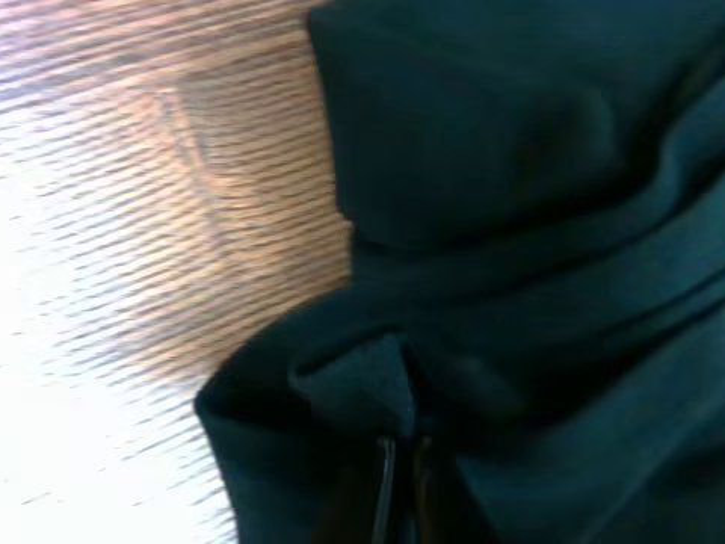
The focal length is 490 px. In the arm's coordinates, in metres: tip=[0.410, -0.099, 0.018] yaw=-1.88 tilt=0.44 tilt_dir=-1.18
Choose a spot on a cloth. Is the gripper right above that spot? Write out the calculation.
Cloth: pixel (607, 322)
Where the gripper would land: (377, 408)
Gap right in the picture ≈ 0.067 m
Gap up in the picture ≈ 0.013 m
Picture right, in the arm's axes = (cos(yaw), sin(yaw)) = (cos(-1.88), sin(-1.88)) = (-0.304, -0.953)
Picture up, in the arm's axes = (-sin(yaw), cos(yaw)) = (0.953, -0.304)
Move = gap right · picture right + gap up · picture up = 0.067 · (-0.304, -0.953) + 0.013 · (0.953, -0.304) = (-0.008, -0.068) m
Target = tip + move = (0.410, -0.099) + (-0.008, -0.068) = (0.402, -0.167) m
Distance to move = √((-0.008)² + (-0.068)²) = 0.068 m
Lined up (within 0.02 m)? 0.068 ≥ 0.02, so no
